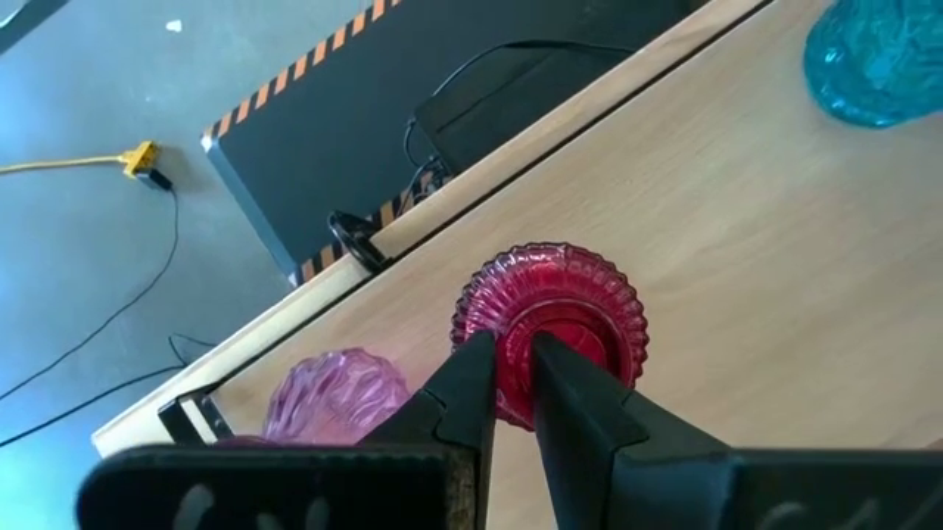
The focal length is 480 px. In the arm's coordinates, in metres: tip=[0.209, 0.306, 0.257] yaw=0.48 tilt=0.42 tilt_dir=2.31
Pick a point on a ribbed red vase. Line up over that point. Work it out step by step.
Ribbed red vase: pixel (548, 287)
Where the gripper would land: (525, 324)
Offset right in the picture ≈ 0.008 m
Offset up in the picture ≈ 0.015 m
Picture right, in the arm's axes = (cos(yaw), sin(yaw)) = (cos(0.48), sin(0.48)) = (0.887, 0.462)
Picture up, in the arm's axes = (-sin(yaw), cos(yaw)) = (-0.462, 0.887)
Move = offset right × picture right + offset up × picture up = 0.008 × (0.887, 0.462) + 0.015 × (-0.462, 0.887) = (0.000, 0.017) m
Target = tip + move = (0.209, 0.306) + (0.000, 0.017) = (0.209, 0.323) m
Distance to move = √(0.000² + 0.017²) = 0.017 m
Lined up to begin with (within 0.02 m)? 0.017 < 0.02, so yes
